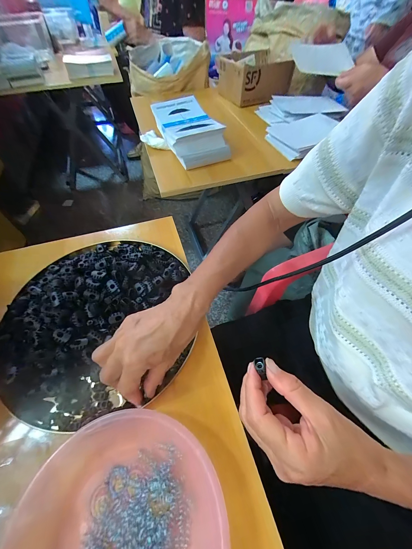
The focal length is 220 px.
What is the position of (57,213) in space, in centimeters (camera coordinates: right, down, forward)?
(-81.9, -33.8, 122.0)

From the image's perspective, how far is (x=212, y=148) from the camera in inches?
20.27

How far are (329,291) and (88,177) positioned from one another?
164.0 cm

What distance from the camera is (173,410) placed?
277mm

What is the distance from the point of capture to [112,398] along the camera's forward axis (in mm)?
285

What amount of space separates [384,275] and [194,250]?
0.94m

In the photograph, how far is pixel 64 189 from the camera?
1.39m

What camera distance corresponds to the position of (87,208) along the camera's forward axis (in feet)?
4.22

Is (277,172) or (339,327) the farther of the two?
(277,172)

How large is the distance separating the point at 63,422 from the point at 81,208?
126.9 cm

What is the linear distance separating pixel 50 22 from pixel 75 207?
97.4cm

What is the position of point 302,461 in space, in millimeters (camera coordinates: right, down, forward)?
(71, 137, 163)

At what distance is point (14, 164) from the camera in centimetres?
117.2

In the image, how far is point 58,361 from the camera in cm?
28.3

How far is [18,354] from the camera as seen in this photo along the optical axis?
0.29 m

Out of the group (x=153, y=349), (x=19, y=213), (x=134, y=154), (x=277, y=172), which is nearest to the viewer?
(x=153, y=349)

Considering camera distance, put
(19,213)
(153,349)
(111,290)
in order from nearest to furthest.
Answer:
(153,349), (111,290), (19,213)

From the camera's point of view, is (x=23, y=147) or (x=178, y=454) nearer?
(x=178, y=454)

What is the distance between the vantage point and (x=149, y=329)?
0.24 m

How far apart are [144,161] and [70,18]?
112.1cm

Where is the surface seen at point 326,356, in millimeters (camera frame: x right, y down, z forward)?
(154, 104, 283)

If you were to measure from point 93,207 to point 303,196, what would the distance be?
1.32 meters
